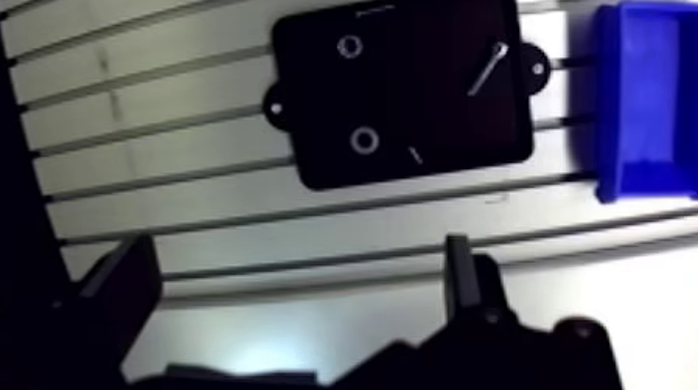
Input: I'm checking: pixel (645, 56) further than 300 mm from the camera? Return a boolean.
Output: True
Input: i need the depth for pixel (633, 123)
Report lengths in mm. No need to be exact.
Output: Depth: 468 mm.
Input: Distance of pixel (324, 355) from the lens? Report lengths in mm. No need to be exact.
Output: It's 578 mm away.
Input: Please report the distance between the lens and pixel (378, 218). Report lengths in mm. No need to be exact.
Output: About 532 mm.
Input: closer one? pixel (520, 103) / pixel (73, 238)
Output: Pixel (520, 103) is closer.
